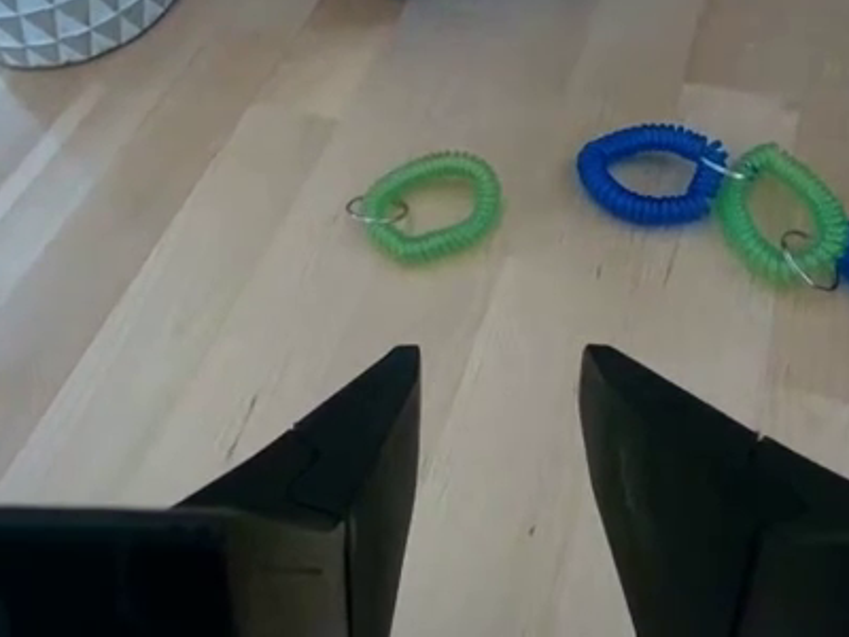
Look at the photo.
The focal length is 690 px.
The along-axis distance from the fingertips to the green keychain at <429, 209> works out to 0.173 meters.
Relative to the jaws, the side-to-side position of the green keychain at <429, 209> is 0.008 meters left.
